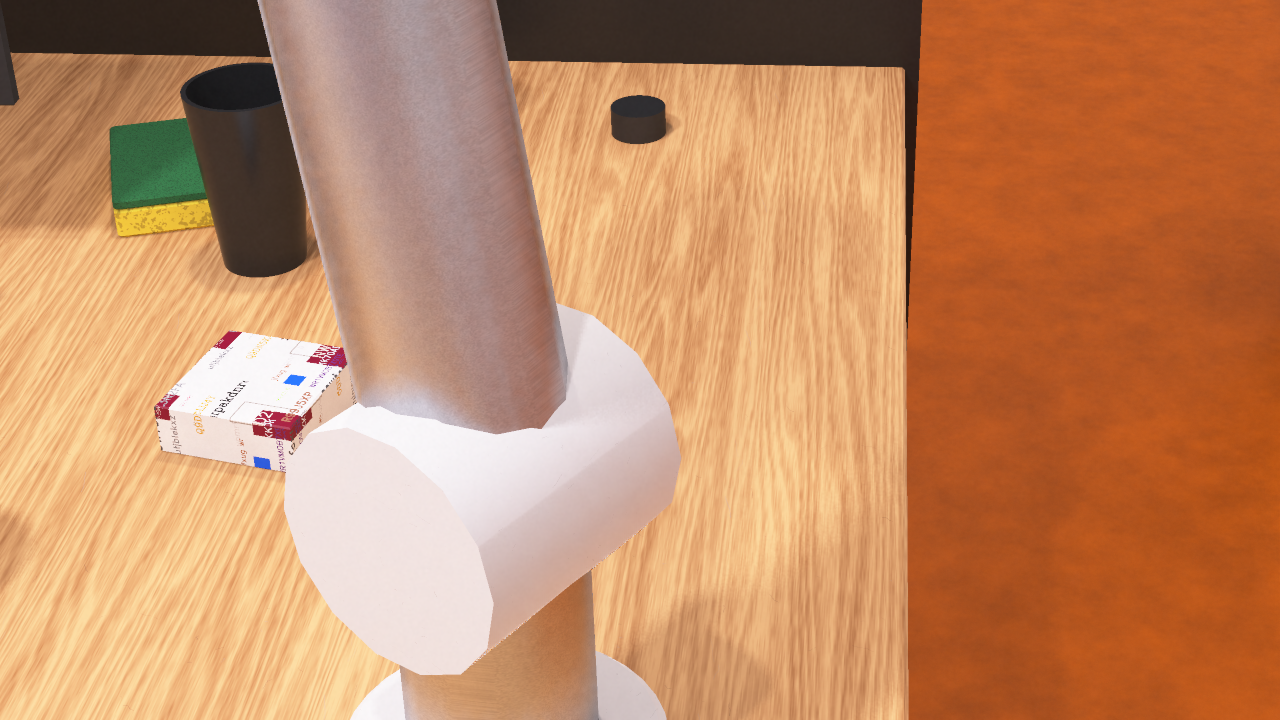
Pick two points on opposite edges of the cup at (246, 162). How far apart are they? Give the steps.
Real size ≈ 12.5 cm
Edges: (223, 66), (275, 275)
Size in pixels = sqrt((275 - 223)^2 + (275 - 66)^2) = 215 px
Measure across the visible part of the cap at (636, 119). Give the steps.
Real size ≈ 3.5 cm
Edges: (611, 119), (665, 119)
Size in pixels = 665 - 611 = 54 px
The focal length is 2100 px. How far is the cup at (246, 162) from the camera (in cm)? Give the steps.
Depth = focal length * real size / size in pixels = 2100 * 12.5 / 215 = 122.1 cm
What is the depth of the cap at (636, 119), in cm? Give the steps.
Depth = focal length * real size / size in pixels = 2100 * 3.5 / 54 = 136.1 cm
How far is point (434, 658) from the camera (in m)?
0.739
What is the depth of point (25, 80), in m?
1.492
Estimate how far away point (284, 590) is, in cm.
96.9
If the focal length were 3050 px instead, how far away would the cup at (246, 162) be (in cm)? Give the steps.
Depth = focal length * real size / size in pixels = 3050 * 12.5 / 215 = 177.3 cm
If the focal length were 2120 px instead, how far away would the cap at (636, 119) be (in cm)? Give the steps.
Depth = focal length * real size / size in pixels = 2120 * 3.5 / 54 = 137.4 cm
